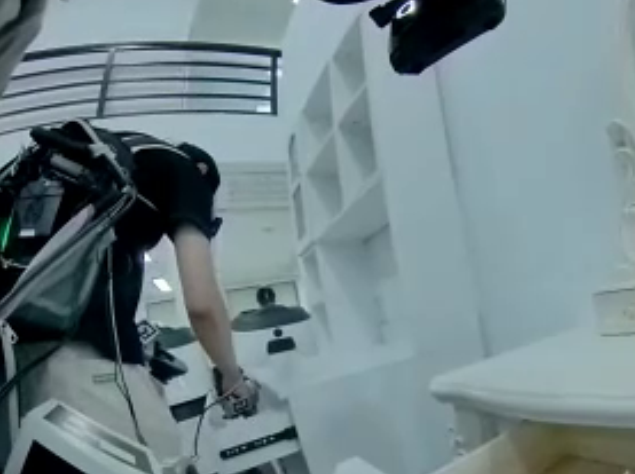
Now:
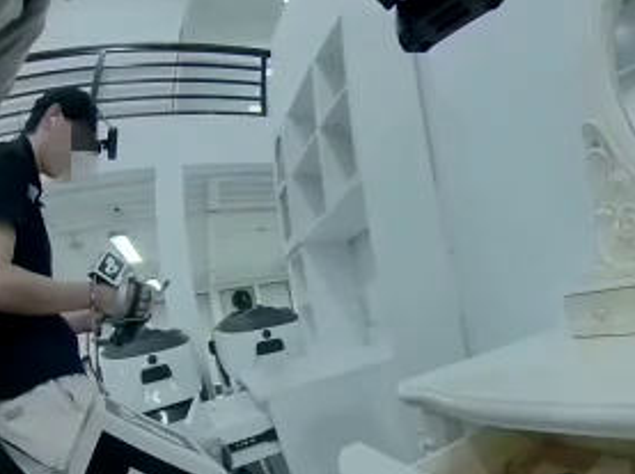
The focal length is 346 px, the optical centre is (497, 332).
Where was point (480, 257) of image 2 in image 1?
[500, 256]
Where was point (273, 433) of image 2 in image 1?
[293, 431]
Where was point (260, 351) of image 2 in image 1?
[271, 350]
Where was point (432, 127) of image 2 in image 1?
[451, 125]
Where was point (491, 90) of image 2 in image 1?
[514, 89]
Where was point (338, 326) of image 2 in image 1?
[352, 325]
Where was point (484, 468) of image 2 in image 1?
[523, 464]
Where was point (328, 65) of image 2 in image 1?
[346, 63]
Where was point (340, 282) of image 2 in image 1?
[354, 281]
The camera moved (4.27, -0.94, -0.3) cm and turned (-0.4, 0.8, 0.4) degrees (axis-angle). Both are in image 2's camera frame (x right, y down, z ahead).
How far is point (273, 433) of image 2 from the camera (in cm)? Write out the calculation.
In image 1: (293, 431)
Lens distortion: too large to triangulate
Depth ≈ 70.9 cm
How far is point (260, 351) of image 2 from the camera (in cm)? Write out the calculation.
In image 1: (271, 350)
Lens distortion: too large to triangulate
Depth ≈ 171.3 cm
